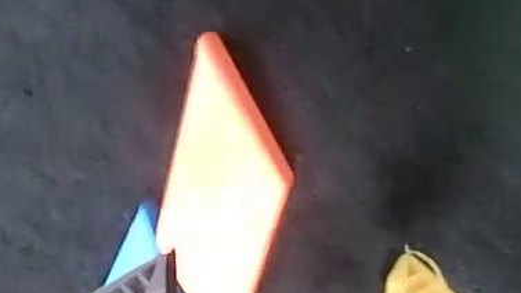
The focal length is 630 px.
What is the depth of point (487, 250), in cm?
12.8
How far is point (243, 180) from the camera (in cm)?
13.2
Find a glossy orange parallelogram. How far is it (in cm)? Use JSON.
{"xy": [223, 202], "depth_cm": 13.6}
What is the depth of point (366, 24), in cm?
11.9
